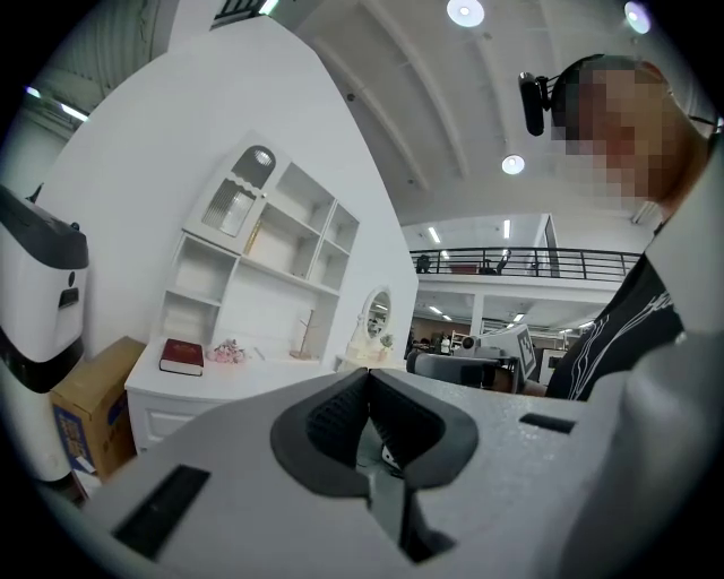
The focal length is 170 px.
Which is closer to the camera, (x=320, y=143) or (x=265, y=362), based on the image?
(x=265, y=362)

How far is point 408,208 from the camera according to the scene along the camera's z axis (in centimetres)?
528.5

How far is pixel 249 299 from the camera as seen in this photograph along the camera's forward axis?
96.0 centimetres

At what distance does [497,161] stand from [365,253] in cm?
449.3

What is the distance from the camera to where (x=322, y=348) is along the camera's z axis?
116.7cm

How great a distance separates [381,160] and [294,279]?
487.2cm

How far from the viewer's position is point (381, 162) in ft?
13.872

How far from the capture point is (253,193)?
0.715 metres

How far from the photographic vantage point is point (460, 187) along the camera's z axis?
4168mm

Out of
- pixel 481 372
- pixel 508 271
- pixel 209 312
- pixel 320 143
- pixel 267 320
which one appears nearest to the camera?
pixel 481 372

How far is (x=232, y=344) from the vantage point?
66.7cm

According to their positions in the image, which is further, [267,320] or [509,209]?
[509,209]

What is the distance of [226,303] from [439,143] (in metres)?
5.244

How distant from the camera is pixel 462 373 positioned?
149 mm

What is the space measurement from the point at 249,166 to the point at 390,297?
6.286ft

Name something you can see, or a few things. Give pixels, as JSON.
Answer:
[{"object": "desk", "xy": [181, 396]}]

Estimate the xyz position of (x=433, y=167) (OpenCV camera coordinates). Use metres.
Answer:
(1.931, -3.388, 4.014)

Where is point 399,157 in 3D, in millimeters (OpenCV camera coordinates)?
(973, -3642, 4019)
